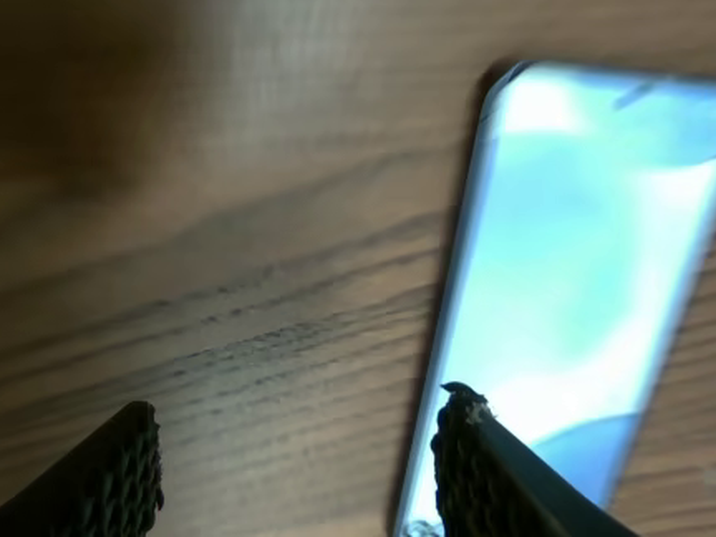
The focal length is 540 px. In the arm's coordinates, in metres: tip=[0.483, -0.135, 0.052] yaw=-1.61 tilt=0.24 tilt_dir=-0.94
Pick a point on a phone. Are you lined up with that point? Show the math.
Phone: at (609, 148)
Going straight down, the gripper lands at: (240, 304)
Gap right in the picture ≈ 0.095 m
Gap up in the picture ≈ 0.042 m
Picture right, in the arm's axes = (cos(yaw), sin(yaw)) = (cos(-1.61), sin(-1.61)) = (-0.039, -0.999)
Picture up, in the arm's axes = (-sin(yaw), cos(yaw)) = (0.999, -0.039)
Move = gap right * picture right + gap up * picture up = 0.095 * (-0.039, -0.999) + 0.042 * (0.999, -0.039) = (0.038, -0.097) m
Goal = tip + move = (0.483, -0.135) + (0.038, -0.097) = (0.521, -0.232) m
Length of the move = sqrt(0.038^2 + (-0.097)^2) = 0.104 m
Lined up (within 0.02 m)? 0.104 >= 0.02, so no
